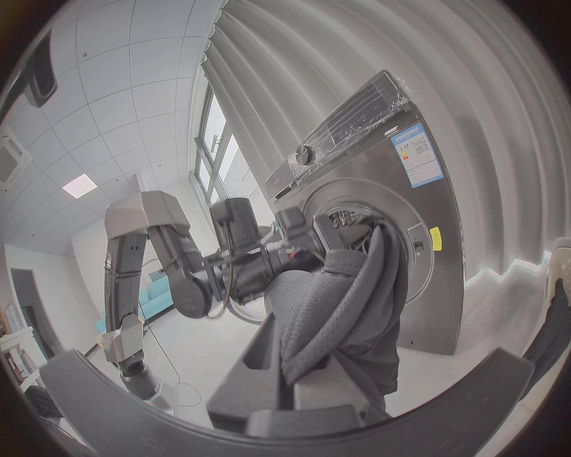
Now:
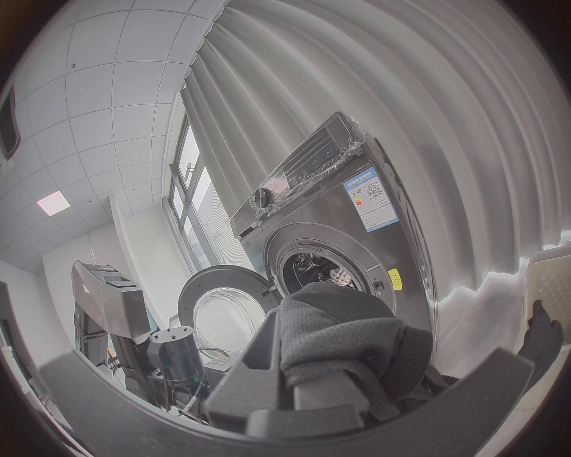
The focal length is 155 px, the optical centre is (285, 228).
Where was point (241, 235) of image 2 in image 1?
[277, 196]
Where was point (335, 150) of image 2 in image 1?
[383, 105]
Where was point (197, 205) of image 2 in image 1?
[223, 177]
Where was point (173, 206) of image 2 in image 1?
[200, 180]
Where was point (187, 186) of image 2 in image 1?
[214, 158]
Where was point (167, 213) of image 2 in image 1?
[194, 186]
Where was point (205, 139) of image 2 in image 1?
[232, 108]
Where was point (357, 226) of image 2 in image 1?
[403, 182]
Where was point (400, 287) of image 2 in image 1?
[439, 248]
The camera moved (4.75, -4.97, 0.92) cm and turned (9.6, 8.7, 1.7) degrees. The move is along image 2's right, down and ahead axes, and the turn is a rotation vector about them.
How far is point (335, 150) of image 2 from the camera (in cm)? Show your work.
Same point in image 1: (383, 105)
Lens distortion: too large to triangulate
Depth ≈ 26.7 cm
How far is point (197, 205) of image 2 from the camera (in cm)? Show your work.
Same point in image 1: (223, 177)
Lens distortion: too large to triangulate
Depth ≈ 247.8 cm
